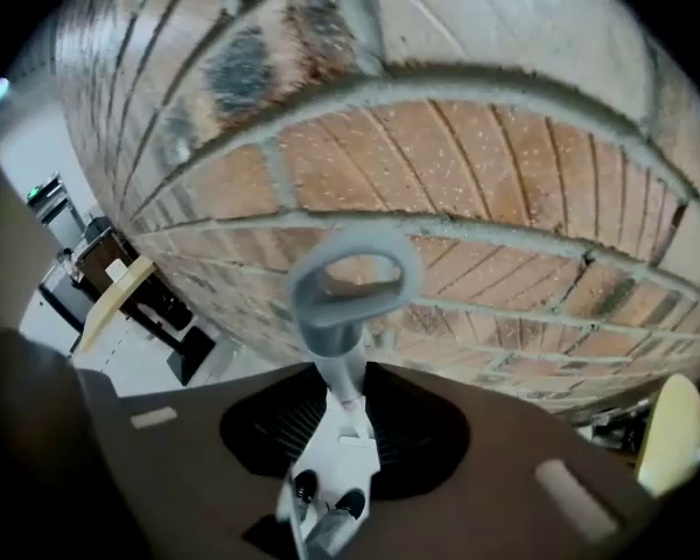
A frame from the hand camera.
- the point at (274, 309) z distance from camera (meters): 0.257
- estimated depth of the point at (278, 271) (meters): 0.169
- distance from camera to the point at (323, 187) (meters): 0.087
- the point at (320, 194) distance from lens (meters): 0.091
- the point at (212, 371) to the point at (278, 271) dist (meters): 1.322
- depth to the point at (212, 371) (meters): 0.948
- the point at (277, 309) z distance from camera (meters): 0.252
